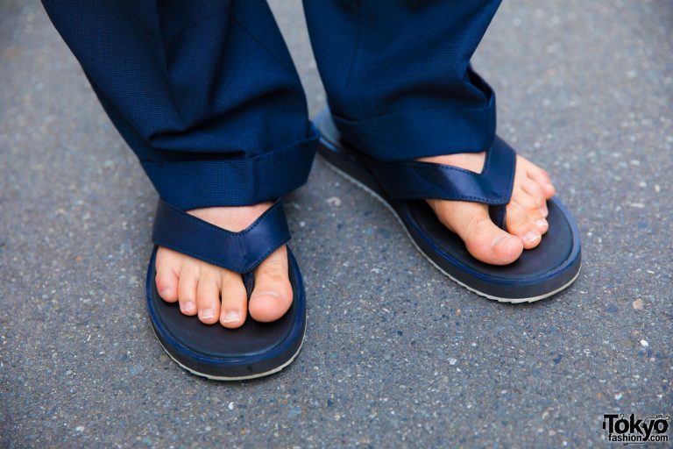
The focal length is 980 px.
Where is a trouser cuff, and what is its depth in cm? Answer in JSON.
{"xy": [234, 177], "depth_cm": 69.7}
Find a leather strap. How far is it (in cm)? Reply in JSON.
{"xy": [453, 180], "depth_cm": 70.9}
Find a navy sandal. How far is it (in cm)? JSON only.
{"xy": [463, 186], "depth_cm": 70.7}
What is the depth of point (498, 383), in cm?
65.8
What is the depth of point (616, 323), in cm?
68.8
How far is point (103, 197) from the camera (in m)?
0.82
